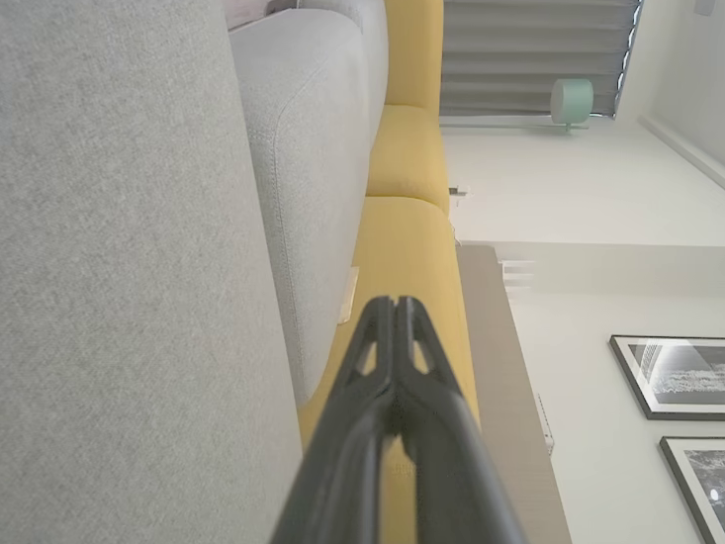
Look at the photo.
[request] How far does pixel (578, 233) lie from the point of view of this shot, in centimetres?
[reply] Roughly 215.8 centimetres.
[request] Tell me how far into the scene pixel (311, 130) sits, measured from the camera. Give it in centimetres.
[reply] Somewhere near 73.9 centimetres.
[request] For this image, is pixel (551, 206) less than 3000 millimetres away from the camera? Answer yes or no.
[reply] Yes
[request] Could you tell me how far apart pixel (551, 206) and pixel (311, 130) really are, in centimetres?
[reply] About 197.4 centimetres, straight-line.
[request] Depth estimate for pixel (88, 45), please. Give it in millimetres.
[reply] Approximately 190 millimetres.
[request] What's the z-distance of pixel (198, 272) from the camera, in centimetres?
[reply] It's about 28.6 centimetres away.
